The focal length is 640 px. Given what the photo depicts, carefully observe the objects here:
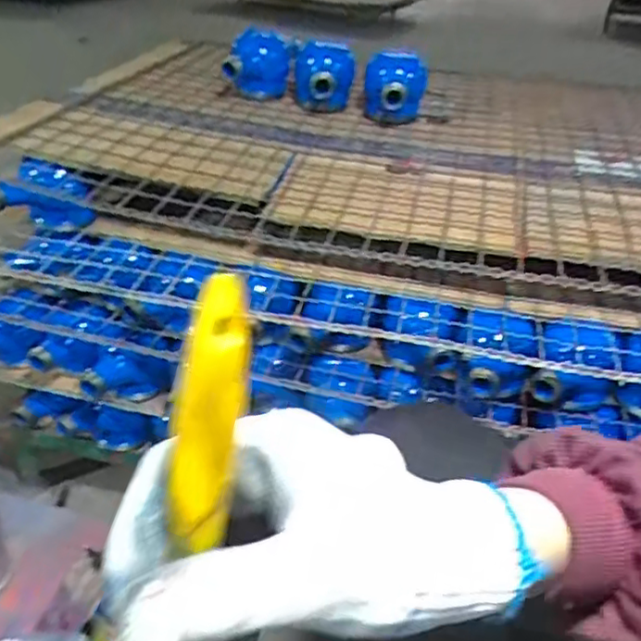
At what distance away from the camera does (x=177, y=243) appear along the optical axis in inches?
29.46

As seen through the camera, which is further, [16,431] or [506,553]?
[16,431]

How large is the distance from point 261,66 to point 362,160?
0.232m

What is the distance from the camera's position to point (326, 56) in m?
0.866

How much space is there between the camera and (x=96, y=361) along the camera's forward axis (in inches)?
31.85

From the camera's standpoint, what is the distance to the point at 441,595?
0.708ft

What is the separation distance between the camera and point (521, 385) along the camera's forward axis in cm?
71.0

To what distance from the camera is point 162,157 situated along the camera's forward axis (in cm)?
73.0

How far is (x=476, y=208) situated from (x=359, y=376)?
232mm

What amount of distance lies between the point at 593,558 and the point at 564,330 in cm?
44.9

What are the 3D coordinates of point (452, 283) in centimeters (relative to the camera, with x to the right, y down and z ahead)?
(15.0, -4.1, 72.5)

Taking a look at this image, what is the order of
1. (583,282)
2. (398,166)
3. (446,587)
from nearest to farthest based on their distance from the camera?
(446,587) → (583,282) → (398,166)

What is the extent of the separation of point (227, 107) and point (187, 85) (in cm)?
10.1

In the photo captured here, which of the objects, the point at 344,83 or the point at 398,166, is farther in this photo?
the point at 344,83

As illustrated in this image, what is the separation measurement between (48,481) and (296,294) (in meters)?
0.585

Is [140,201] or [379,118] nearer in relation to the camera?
[140,201]

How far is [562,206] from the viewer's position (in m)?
0.711

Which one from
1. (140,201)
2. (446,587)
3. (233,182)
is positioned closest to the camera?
(446,587)

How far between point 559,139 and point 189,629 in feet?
2.896

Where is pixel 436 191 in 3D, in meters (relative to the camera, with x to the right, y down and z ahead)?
(0.131, -0.146, 0.720)

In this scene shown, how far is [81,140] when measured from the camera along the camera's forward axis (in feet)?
2.448

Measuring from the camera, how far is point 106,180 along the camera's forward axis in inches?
27.27

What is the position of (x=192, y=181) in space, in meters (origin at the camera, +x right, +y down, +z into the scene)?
(-0.140, -0.152, 0.696)
